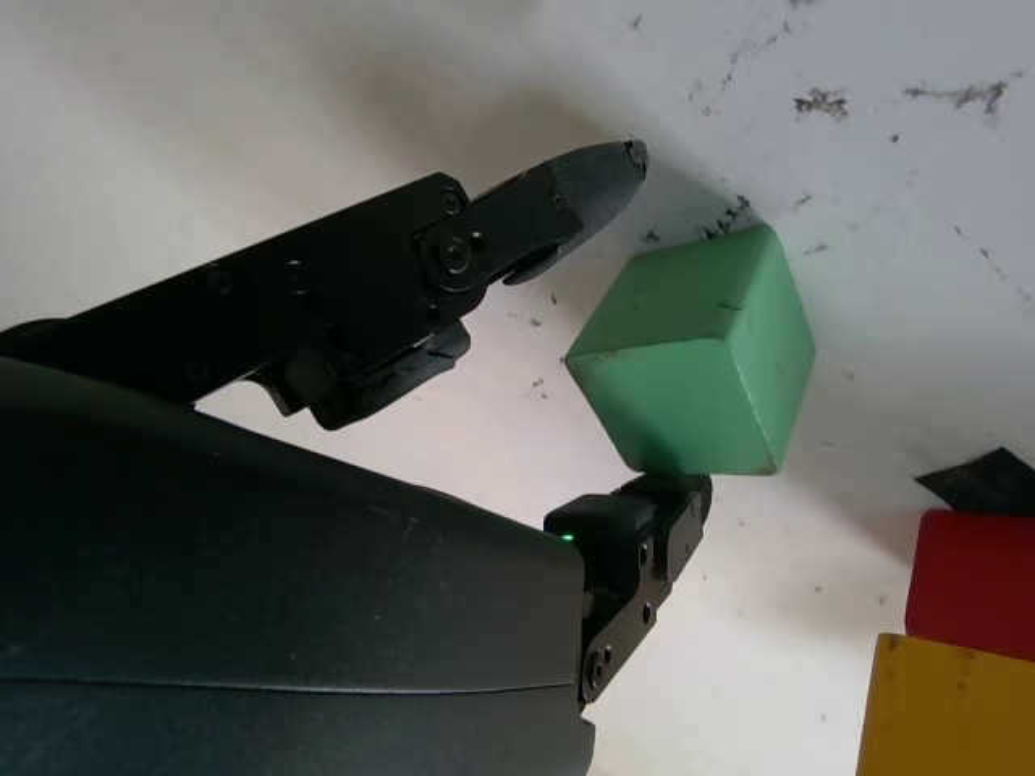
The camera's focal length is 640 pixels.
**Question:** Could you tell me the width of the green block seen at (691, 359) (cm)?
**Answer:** Around 6.9 cm.

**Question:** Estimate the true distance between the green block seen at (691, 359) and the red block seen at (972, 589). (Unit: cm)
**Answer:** Around 11.7 cm.

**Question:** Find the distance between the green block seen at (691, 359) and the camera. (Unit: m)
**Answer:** Around 0.153 m.

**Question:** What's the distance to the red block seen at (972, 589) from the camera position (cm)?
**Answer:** Around 18.5 cm.

